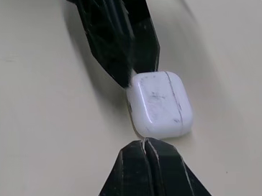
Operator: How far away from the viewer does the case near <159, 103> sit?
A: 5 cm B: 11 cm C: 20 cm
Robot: C
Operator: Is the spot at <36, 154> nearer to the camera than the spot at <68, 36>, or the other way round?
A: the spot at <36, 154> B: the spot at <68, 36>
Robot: A
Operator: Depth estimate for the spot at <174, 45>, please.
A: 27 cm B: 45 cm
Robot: A
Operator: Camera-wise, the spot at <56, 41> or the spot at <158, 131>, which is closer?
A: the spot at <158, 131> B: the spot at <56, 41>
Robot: A
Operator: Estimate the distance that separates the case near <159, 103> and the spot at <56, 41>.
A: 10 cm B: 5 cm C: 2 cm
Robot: A
